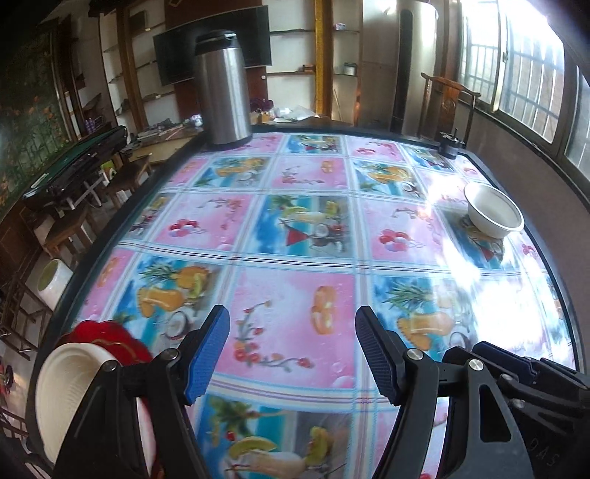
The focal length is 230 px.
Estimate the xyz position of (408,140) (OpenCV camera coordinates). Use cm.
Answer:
(33.2, -31.2, 53.5)

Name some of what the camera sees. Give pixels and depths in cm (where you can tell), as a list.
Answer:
- white roll (55, 284)
- white ribbed bowl (74, 394)
- green-topped table (74, 162)
- tall steel thermos (223, 88): 40.6 cm
- red plate (111, 337): 14.5 cm

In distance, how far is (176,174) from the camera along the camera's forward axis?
0.430 meters

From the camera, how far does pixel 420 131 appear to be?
52.87 inches

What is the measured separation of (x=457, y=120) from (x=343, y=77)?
112.8 centimetres

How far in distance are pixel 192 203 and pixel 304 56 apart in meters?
2.194

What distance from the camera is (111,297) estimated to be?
223 millimetres

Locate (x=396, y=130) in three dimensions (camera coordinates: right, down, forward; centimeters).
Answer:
(93.7, -107.1, 168.7)

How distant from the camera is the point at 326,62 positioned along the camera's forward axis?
157.6 centimetres

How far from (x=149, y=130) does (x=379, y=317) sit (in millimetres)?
3046

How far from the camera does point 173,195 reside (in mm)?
368

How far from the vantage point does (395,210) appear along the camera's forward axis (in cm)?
31.9

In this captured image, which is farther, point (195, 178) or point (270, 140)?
point (270, 140)

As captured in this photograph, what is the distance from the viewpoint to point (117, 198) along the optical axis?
116.3 cm

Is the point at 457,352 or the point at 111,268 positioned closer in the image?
the point at 457,352

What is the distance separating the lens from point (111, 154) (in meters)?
1.256

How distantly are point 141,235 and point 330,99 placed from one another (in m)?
2.218

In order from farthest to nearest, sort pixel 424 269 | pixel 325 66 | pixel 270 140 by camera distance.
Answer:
pixel 325 66 > pixel 270 140 > pixel 424 269
